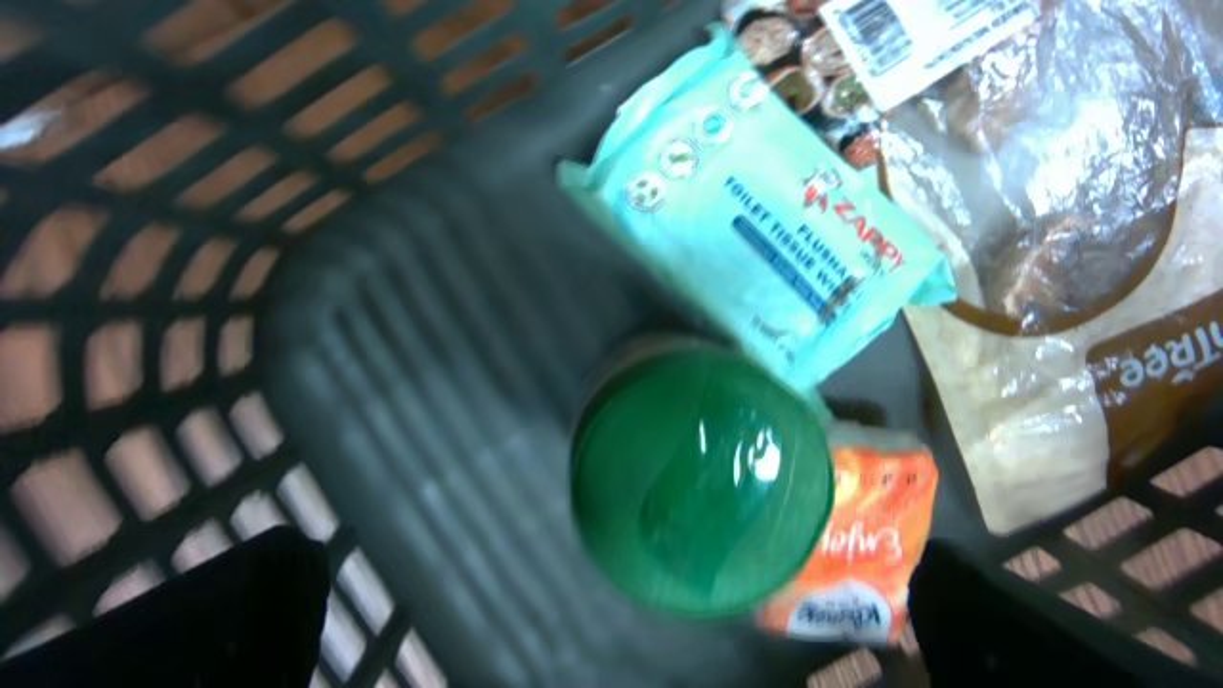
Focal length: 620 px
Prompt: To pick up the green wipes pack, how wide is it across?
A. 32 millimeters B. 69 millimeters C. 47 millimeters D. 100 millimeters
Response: B

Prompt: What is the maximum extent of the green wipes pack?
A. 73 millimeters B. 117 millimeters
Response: B

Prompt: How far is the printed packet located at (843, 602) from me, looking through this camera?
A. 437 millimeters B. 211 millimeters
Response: B

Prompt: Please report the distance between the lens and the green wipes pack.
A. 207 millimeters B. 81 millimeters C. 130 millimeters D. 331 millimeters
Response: A

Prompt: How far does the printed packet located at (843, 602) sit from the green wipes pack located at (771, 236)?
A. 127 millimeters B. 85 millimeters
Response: A

